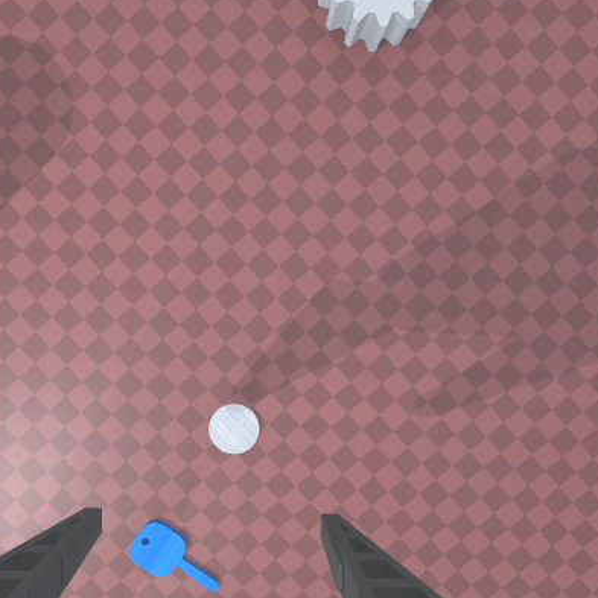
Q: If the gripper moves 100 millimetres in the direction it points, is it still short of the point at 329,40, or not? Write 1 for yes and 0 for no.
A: 0
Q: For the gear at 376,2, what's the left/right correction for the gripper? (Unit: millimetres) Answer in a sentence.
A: To line the gripper up with the gear at 376,2, it needs to move 68 millimetres to the right.
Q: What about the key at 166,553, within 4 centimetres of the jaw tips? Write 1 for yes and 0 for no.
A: 0
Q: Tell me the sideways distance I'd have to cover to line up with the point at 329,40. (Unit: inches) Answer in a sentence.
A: With respect to the gripper tips, the lateral displacement of the point at 329,40 is 2.0 inches to the right.
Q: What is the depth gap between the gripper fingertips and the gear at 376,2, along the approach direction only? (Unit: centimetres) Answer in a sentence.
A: Along the gripper's pointing direction, the gear at 376,2 lies ahead of the fingertips by 3.7 centimetres.
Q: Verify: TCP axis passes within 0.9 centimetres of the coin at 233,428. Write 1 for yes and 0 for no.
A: 0
